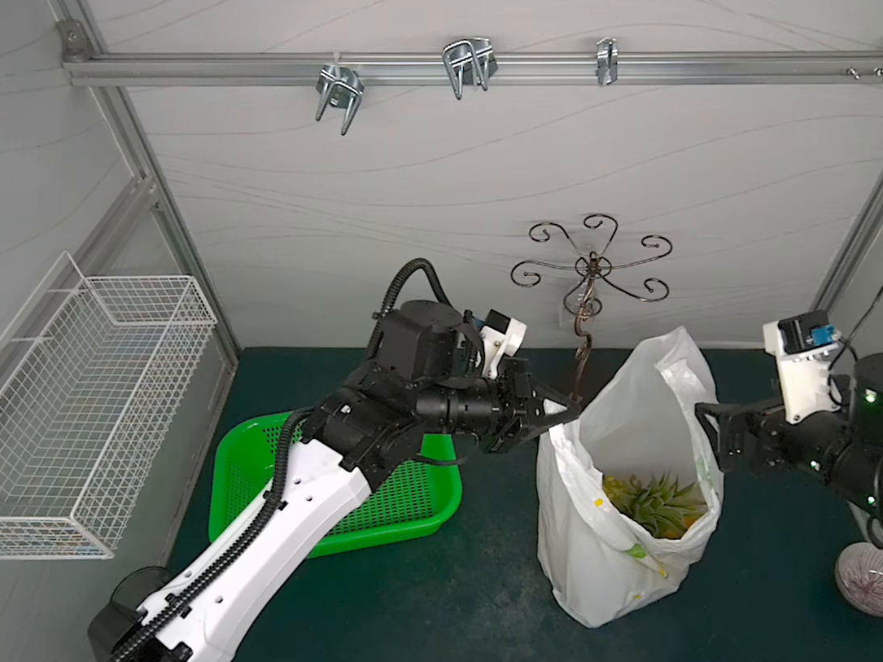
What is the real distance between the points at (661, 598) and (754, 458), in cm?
38.8
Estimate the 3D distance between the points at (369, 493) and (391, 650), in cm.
45.3
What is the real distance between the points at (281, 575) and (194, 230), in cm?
82.8
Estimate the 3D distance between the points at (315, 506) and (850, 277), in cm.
106.5
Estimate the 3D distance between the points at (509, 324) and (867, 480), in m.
0.363
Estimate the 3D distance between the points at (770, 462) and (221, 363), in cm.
109.4
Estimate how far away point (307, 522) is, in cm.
45.9
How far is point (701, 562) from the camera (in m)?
0.883
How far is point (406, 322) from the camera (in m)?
0.518
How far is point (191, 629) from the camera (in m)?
0.413
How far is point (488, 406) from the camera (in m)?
0.582
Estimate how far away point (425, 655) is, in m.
0.855
